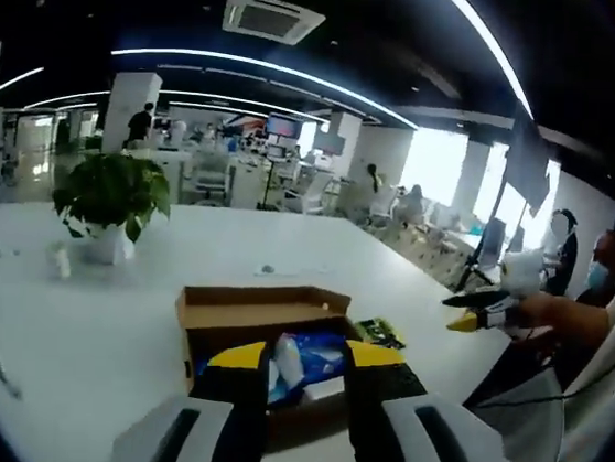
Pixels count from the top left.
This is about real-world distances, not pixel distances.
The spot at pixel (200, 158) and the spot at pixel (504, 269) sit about 335 centimeters from each other.
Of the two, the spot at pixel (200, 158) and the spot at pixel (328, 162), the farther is the spot at pixel (328, 162).
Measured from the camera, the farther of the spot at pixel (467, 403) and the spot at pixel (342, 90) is the spot at pixel (342, 90).
